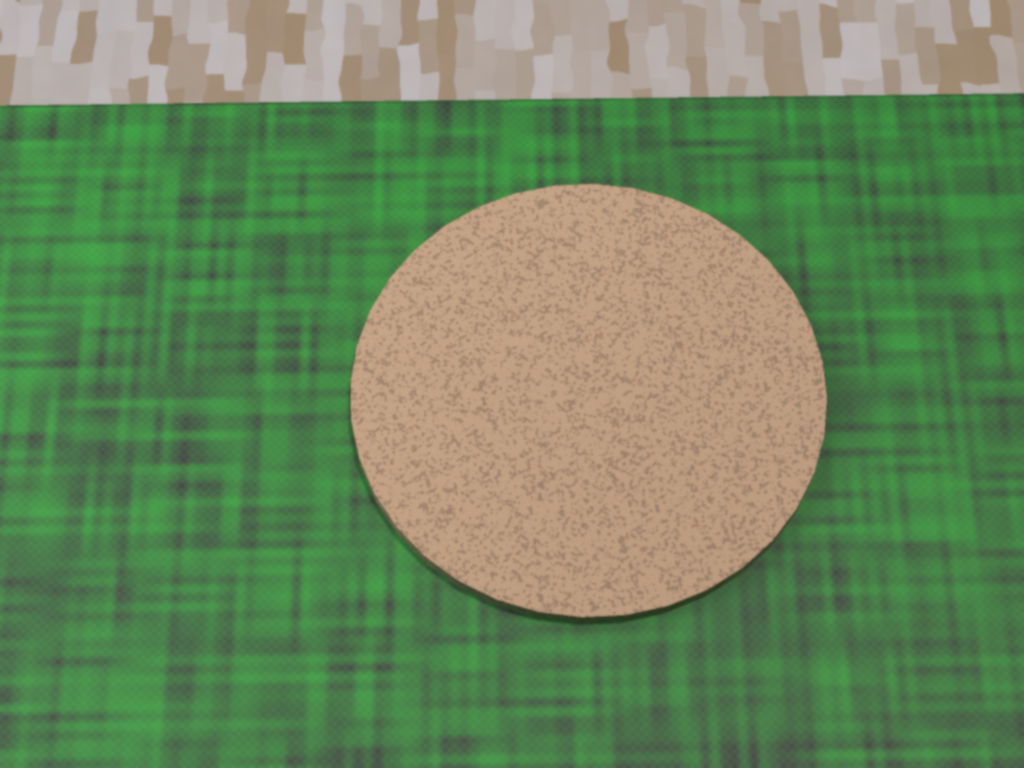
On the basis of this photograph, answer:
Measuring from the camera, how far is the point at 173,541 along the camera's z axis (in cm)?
40.9

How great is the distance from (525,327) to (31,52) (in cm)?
97.6

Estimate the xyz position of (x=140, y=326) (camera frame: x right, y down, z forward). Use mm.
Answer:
(-76, -12, 429)

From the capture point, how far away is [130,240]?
1.435 ft

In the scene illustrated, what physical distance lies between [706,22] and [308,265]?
939 millimetres

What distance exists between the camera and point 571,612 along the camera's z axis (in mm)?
398

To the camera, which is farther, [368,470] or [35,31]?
[35,31]

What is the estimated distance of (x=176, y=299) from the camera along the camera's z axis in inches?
16.99

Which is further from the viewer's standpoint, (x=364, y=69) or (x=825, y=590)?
(x=364, y=69)

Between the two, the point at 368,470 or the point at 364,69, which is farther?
the point at 364,69

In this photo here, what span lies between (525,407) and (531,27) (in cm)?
94.7

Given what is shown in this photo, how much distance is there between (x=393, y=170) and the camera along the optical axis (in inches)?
17.49

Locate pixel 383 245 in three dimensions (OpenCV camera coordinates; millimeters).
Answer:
(-27, -29, 437)

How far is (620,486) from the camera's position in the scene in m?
0.41

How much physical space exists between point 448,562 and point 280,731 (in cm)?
4.5

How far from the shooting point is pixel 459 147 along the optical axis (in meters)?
0.45

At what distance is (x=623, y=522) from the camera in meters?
0.41
